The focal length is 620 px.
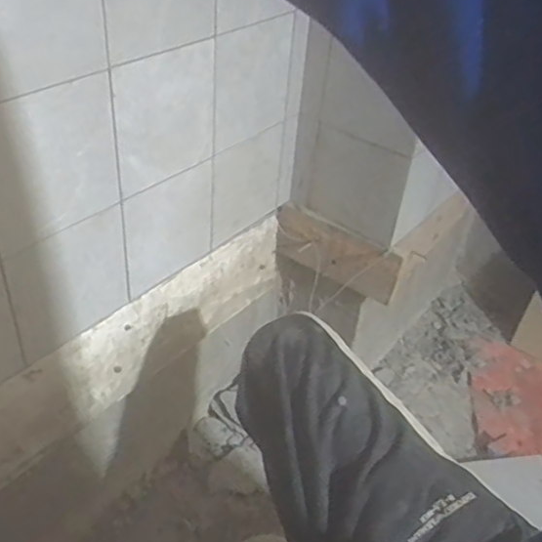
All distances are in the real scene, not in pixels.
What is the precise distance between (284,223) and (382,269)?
171 mm

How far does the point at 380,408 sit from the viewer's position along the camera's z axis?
2.048 feet

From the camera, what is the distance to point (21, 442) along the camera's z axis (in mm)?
703

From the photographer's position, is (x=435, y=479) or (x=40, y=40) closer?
(x=40, y=40)

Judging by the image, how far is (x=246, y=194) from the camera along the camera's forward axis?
84.3 cm

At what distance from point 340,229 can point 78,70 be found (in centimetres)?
45.8

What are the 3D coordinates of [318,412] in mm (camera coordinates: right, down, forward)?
(48, 144, 622)

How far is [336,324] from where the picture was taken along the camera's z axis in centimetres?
102.0

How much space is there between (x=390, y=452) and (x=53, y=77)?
0.466 metres

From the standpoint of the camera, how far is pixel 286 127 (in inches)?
32.55

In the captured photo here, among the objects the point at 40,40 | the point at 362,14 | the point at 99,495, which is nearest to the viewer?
the point at 362,14

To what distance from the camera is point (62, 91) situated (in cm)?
54.9

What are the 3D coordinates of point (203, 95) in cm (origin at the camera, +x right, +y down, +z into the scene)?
(-7.6, -19.7, 69.1)

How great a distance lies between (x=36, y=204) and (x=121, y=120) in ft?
0.390

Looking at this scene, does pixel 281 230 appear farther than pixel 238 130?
Yes

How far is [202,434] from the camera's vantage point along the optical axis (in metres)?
1.027

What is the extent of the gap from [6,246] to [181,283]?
276mm

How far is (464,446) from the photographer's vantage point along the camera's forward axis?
105.3 centimetres

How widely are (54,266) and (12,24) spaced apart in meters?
0.241

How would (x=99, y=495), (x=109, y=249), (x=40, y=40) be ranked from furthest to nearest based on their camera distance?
(x=99, y=495)
(x=109, y=249)
(x=40, y=40)

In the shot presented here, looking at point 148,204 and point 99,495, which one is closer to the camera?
point 148,204

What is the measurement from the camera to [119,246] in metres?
0.699

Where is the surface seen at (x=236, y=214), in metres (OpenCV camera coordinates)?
(-0.047, -0.078, 0.849)
